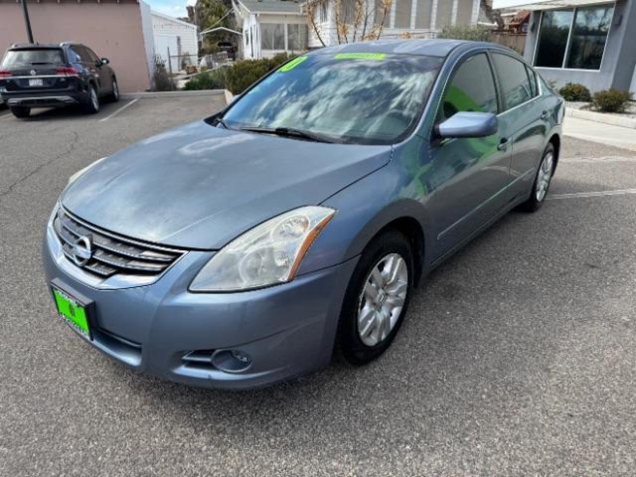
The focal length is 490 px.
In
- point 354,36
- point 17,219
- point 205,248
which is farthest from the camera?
point 354,36

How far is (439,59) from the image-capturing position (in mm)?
3143

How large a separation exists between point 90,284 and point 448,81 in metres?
2.31

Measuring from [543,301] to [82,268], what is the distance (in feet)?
9.00

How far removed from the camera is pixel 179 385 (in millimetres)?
2453

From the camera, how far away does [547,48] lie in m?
15.0

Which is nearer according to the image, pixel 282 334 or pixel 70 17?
pixel 282 334

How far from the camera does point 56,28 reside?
57.8ft

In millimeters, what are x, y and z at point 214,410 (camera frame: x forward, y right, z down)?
(2283, -477, 798)

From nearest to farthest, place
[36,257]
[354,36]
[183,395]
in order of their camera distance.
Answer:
1. [183,395]
2. [36,257]
3. [354,36]

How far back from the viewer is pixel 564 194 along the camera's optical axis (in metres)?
5.58

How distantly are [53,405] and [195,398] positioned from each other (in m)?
0.66

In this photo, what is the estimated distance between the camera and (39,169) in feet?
21.9

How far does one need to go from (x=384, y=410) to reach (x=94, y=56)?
1435 cm

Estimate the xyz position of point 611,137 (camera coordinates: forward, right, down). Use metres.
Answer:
(8.64, 5.13, -1.78)

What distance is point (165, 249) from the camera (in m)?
1.97

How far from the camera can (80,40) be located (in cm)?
1788

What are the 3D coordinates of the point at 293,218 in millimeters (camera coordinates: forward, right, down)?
(2061, -101, -84)

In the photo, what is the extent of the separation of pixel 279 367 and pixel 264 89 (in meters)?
2.20

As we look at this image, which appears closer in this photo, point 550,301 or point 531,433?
point 531,433

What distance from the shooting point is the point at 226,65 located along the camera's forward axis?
69.6 ft

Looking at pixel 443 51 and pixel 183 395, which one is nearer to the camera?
pixel 183 395

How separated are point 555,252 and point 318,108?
2321 millimetres
